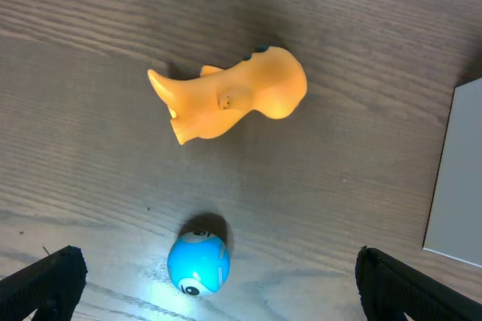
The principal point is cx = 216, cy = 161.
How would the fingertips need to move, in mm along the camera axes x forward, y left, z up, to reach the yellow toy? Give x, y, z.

(167, -41, 102)

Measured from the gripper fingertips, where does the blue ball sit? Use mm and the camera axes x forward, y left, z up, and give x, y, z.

(157, 15, -52)

